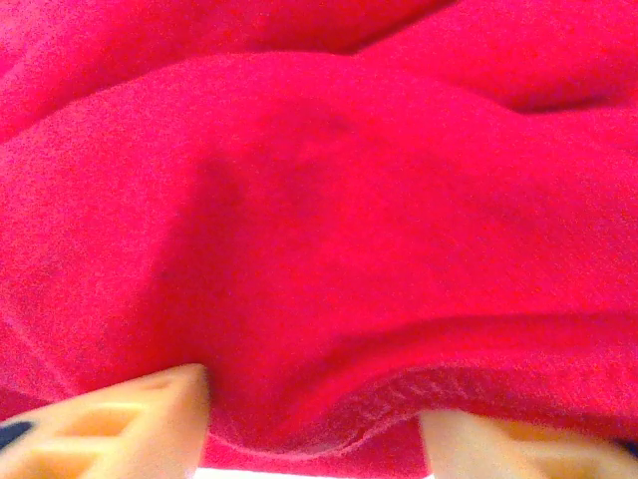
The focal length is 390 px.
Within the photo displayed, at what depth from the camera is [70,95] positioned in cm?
11.3

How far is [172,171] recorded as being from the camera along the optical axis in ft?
0.298

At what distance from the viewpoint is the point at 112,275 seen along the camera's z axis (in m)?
0.090

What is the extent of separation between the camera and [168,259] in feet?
0.291

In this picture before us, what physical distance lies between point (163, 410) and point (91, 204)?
0.053 metres

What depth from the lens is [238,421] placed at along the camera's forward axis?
0.289 ft

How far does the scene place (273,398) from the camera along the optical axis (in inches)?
3.33

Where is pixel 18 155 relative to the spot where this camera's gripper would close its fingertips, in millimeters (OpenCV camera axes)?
(-77, -57, 7)

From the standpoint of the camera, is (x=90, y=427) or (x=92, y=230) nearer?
(x=90, y=427)

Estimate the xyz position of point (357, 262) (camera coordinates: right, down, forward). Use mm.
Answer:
(9, 4, 82)

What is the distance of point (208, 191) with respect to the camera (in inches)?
3.55

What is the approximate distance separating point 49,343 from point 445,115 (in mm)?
105

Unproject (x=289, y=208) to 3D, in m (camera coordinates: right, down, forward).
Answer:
(-0.005, -0.008, 0.091)

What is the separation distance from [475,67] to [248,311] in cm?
7.8

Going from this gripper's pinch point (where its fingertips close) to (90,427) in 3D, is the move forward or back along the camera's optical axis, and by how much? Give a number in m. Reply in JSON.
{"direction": "back", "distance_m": 0.022}

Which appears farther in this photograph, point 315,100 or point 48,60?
point 48,60

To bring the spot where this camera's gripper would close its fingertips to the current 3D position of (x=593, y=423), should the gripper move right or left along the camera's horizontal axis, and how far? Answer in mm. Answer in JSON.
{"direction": "right", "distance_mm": 45}

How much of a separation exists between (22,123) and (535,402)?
145 mm

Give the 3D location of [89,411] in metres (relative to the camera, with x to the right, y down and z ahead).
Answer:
(-0.041, 0.031, 0.071)

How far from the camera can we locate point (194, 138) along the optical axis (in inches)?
3.60

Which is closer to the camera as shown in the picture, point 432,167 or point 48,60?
point 432,167

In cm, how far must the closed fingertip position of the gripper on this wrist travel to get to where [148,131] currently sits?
7.4

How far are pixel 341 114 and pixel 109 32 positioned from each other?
7.2 cm

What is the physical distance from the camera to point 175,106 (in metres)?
0.096

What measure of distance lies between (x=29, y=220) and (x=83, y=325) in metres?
0.030
